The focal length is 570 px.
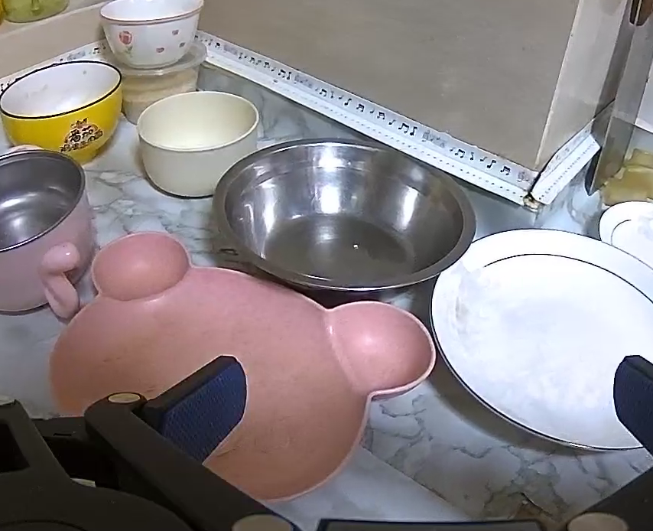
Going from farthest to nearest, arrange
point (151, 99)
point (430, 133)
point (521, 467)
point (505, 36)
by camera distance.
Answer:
1. point (151, 99)
2. point (430, 133)
3. point (505, 36)
4. point (521, 467)

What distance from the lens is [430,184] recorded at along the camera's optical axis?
0.45 m

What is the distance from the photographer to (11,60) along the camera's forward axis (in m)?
0.52

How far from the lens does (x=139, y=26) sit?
505 mm

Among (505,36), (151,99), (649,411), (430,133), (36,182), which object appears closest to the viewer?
(649,411)

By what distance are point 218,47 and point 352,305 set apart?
15.26 inches

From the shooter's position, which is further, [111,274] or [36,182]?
[36,182]

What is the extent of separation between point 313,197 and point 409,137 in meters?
0.10

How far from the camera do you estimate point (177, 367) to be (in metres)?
0.36

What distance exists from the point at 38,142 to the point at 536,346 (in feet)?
1.50

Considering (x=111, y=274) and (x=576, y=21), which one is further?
(x=111, y=274)

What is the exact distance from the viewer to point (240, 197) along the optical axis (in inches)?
17.21

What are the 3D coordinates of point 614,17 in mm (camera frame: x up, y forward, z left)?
(211, 409, -239)

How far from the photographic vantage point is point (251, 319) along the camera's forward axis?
1.229ft

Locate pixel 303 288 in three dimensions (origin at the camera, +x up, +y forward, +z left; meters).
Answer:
(-0.014, 0.369, 0.015)

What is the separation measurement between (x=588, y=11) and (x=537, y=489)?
32.5 centimetres

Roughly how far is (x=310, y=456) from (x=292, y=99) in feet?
1.17

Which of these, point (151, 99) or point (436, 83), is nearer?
point (436, 83)

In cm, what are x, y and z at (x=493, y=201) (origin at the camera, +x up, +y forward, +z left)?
(5.1, 44.8, -13.5)

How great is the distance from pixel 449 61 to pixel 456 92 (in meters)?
0.03

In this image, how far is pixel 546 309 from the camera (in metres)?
0.41

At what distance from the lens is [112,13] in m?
0.55

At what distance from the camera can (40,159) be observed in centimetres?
41.9
